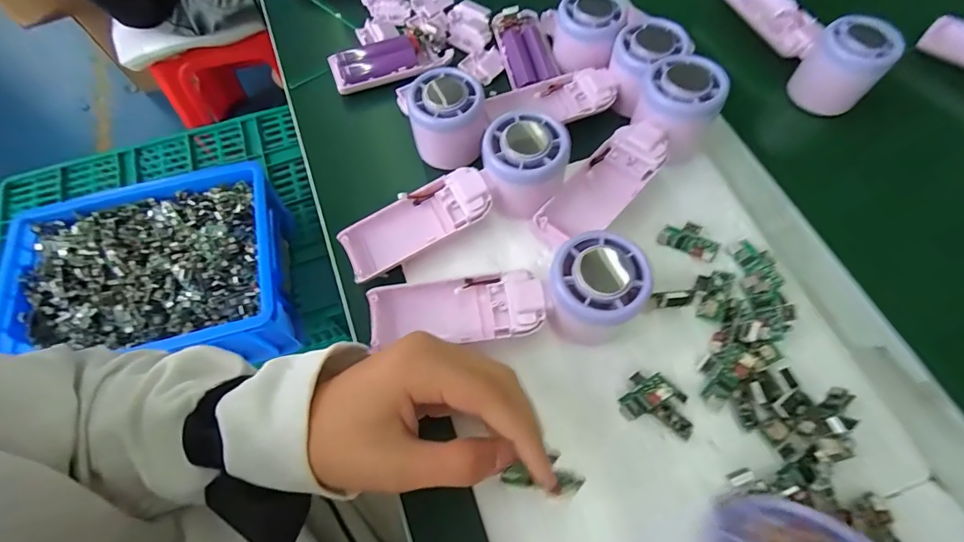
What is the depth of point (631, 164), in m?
0.294
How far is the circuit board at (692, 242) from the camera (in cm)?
30.5
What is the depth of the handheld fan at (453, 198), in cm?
30.9
